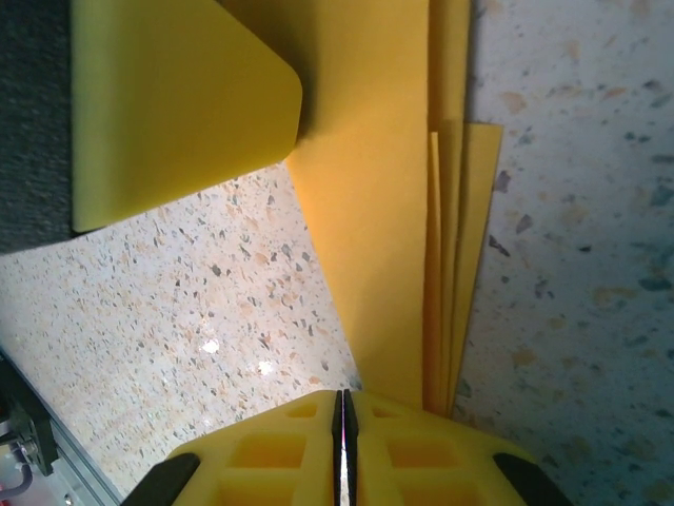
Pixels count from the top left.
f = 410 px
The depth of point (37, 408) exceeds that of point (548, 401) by 9.2 inches.
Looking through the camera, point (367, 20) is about 2.6 inches away.
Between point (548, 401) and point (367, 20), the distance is 2.7 inches.
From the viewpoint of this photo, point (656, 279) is 2.1 inches away.
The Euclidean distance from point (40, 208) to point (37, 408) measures 13.3 inches.
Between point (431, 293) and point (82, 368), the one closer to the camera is point (431, 293).
